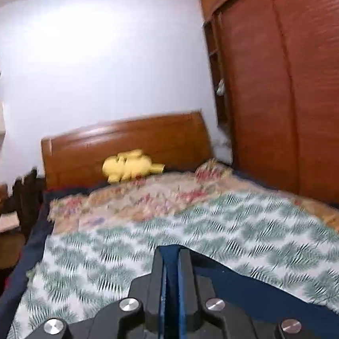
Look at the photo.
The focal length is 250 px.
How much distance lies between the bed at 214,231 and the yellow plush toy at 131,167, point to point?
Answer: Straight line: 1.01 meters.
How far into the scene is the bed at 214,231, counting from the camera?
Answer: Somewhere near 1.02 meters.
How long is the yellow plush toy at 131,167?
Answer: I'd put the yellow plush toy at 131,167 at 0.40 meters.
